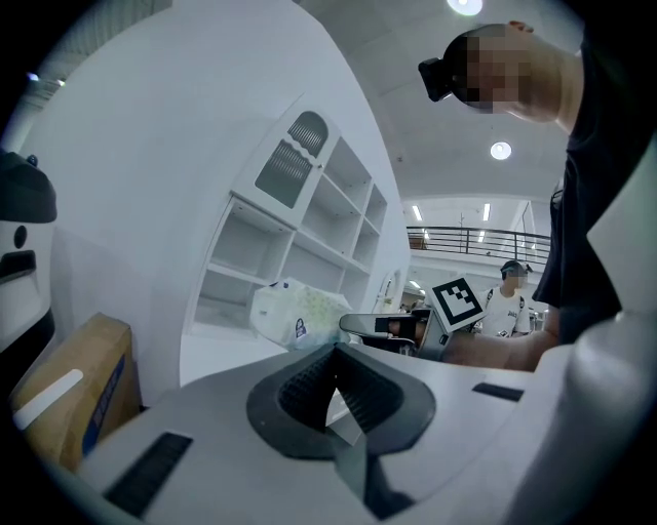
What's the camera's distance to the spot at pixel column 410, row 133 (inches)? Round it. It's roughly 137 in from the lens.
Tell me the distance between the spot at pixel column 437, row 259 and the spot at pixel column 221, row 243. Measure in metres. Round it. Best guess: 4.72 m.
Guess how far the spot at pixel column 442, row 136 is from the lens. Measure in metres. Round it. It's about 3.11 m away.
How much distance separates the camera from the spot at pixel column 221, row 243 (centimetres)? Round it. Roughly 63 cm from the viewpoint.
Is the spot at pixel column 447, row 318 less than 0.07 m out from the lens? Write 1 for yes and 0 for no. 0
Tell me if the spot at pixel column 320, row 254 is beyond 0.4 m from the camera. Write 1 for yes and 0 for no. 1
